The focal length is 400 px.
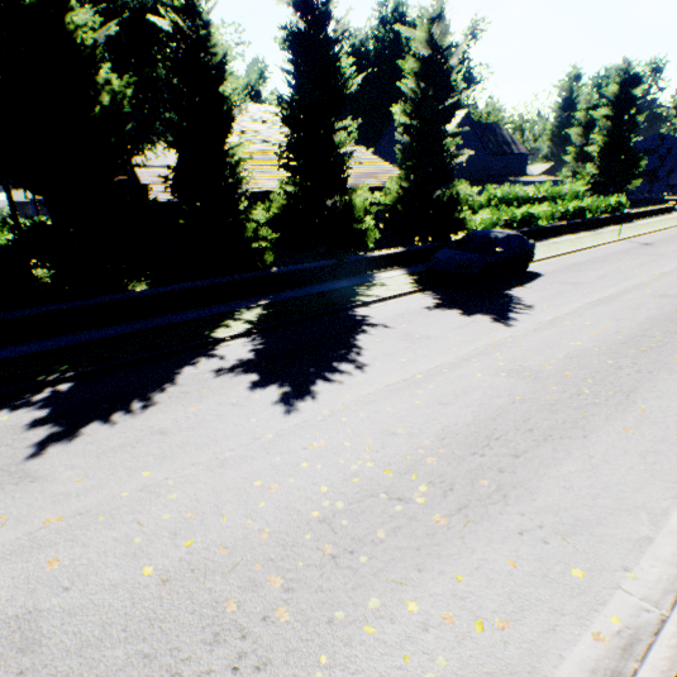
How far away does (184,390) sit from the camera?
24.1ft

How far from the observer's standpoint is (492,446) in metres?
5.58

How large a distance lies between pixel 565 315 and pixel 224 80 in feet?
40.4

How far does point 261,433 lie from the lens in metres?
5.93

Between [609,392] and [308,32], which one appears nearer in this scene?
[609,392]

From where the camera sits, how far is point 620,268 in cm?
1651

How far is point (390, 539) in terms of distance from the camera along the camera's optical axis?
13.4ft

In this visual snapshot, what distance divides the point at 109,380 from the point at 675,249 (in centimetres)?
2449

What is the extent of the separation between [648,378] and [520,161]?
58960mm

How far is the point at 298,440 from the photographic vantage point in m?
5.74

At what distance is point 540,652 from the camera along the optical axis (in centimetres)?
311

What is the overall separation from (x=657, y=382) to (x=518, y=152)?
58288 mm

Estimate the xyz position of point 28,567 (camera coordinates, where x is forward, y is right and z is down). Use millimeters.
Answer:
(3745, -3043, 2250)

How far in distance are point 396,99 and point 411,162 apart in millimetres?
47362

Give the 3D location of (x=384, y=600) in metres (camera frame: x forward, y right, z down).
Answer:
(3.48, 0.39, 2.27)

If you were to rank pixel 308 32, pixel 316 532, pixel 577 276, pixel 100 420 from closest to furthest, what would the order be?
pixel 316 532 → pixel 100 420 → pixel 308 32 → pixel 577 276

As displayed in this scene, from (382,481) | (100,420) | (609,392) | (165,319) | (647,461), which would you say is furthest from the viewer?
(165,319)

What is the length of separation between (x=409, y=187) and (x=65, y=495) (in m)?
18.4

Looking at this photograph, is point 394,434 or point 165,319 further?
point 165,319

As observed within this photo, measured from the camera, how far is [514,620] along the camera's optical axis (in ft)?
10.9

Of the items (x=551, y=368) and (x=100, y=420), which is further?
(x=551, y=368)

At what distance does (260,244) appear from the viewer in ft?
46.9

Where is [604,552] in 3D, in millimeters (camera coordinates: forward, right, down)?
(3968, 2516, 2043)
